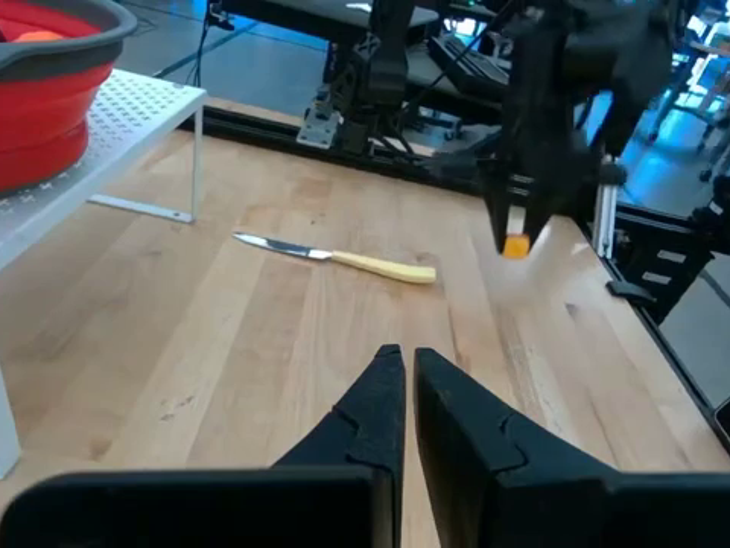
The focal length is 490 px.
**how far is it point (15, 413) to point (525, 31)
(Unit: metres) Number only.**
0.48

**Range to point (266, 22)? (Unit: metres) Number only.**
1.13

**In three-dimensional space, how far apart are point (444, 110) and point (499, 163)? (Unit: metres) Number only.**
0.69

**quick check: point (499, 163) or point (444, 110) closer to cam?**
point (499, 163)

**What depth does the camera see point (15, 413) at? (Unit: metres) Number only.**
0.30

**From this vantage point, how far off is point (525, 31)? (Unit: metres) Number only.**
0.43

